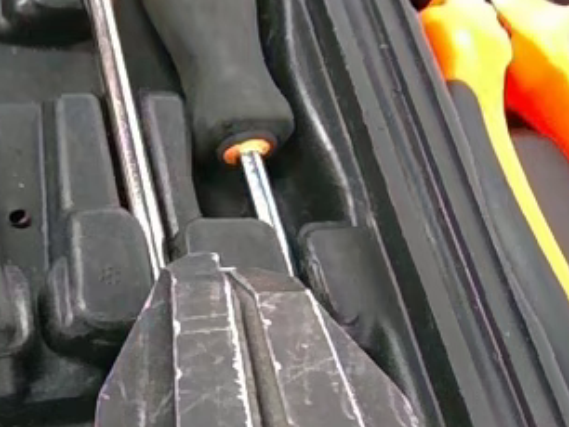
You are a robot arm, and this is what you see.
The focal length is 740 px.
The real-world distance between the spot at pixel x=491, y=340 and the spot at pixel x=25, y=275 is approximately 7cm.
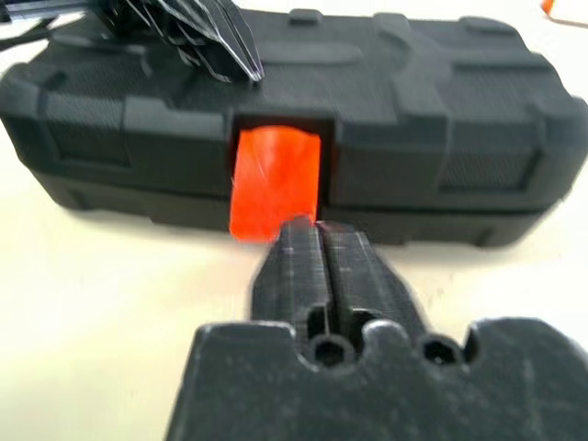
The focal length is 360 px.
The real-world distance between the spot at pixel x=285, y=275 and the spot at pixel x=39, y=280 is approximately 14cm.
